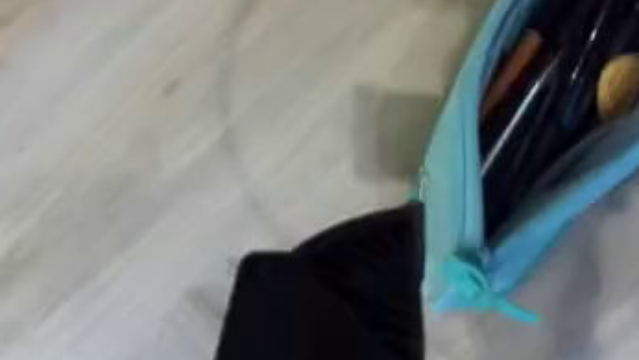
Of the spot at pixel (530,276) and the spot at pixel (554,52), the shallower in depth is the spot at pixel (554,52).
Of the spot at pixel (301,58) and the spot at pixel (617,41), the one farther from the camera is the spot at pixel (301,58).
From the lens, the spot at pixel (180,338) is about 44.1 centimeters away.
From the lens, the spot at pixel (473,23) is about 38.8 centimeters away.
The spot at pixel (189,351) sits 44.1 centimeters from the camera.
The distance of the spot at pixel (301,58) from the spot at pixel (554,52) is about 14.8 centimeters.
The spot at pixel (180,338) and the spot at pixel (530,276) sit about 22.4 centimeters from each other.
